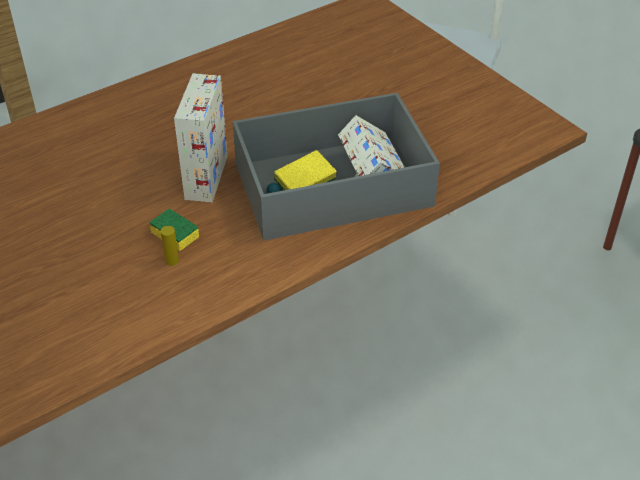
Would you say the box at (x=201, y=137) or the spot at (x=447, y=398) is farther from the camera? Answer in a sentence.
Of the box at (x=201, y=137) and the spot at (x=447, y=398), the one farther from the camera is the spot at (x=447, y=398).
How far into the scene is the sponge at (x=180, y=226), counting from the camera? Give it in m. Answer in a sentence.
In camera coordinates, the sponge at (x=180, y=226) has a depth of 1.97 m.
how far is it the box at (x=201, y=137) to the sponge at (x=180, y=226)
Give it in m. Answer in a sentence.
The sponge at (x=180, y=226) lies at a distance from the box at (x=201, y=137) of about 0.19 m.
What's the range from the camera to the spot at (x=488, y=28)? Give it in m. Answer in a sentence.
The distance from the camera to the spot at (x=488, y=28) comes out to 4.05 m.
Are the camera and the spot at (x=92, y=19) more than 7 m apart? Yes or no?
No
Let me know the depth of the spot at (x=417, y=149). Give it in m. Answer in a sentence.
The distance between the lens and the spot at (x=417, y=149) is 2.08 m.
What's the distance from my viewpoint to the spot at (x=283, y=127)? Give it in m. Answer in a sentence.
Relative to the camera, the spot at (x=283, y=127) sits at a depth of 2.12 m.
